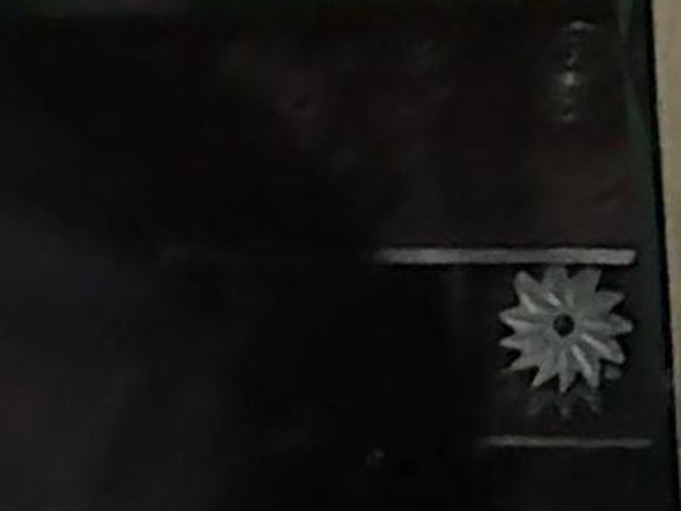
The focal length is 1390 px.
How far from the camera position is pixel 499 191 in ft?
3.794

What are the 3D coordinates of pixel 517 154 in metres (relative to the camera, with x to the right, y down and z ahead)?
(0.145, -0.083, 1.139)

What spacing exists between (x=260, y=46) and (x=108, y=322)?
0.594 metres

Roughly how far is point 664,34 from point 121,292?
0.273 meters

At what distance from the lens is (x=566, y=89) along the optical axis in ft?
3.586

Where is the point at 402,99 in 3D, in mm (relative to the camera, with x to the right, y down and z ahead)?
(52, -127, 1152)

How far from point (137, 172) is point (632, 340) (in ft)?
1.691

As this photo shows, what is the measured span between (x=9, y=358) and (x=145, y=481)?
0.081m

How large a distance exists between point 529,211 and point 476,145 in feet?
0.230

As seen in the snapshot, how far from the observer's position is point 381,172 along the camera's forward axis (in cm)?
117.6

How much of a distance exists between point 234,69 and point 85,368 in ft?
1.961

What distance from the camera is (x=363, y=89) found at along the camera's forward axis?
3.769 feet

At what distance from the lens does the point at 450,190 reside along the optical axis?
1169 mm

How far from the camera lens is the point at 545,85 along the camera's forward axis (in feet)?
3.618

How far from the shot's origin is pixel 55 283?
53.3 centimetres

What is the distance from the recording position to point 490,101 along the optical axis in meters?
1.129

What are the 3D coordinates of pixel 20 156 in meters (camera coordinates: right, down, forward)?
(-0.250, -0.078, 1.170)

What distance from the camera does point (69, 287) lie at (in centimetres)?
53.5
